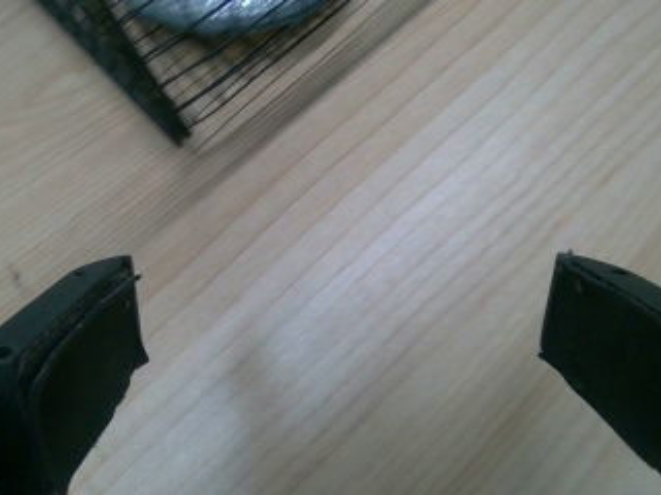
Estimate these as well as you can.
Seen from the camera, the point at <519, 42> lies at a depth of 167mm.
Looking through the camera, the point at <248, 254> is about 148mm away.
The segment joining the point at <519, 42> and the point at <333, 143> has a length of 77mm.
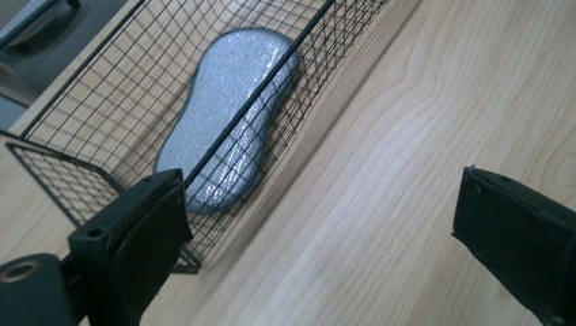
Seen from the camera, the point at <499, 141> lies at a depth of 196mm.
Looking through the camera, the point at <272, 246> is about 213mm away.
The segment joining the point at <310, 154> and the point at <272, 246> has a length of 75mm.
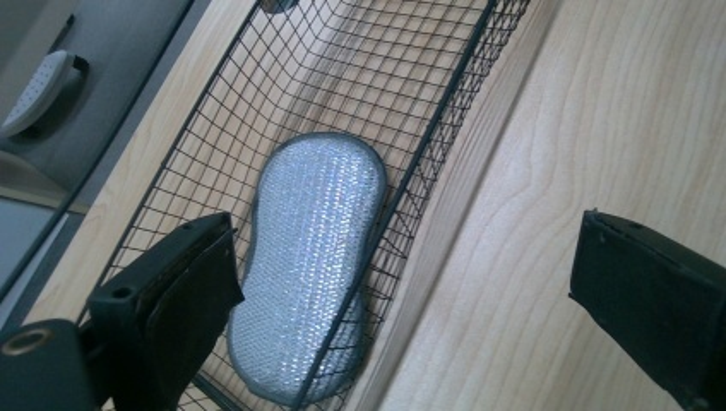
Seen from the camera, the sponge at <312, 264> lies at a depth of 231mm.
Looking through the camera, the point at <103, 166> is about 1292mm away.
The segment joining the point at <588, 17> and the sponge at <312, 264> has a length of 232mm.
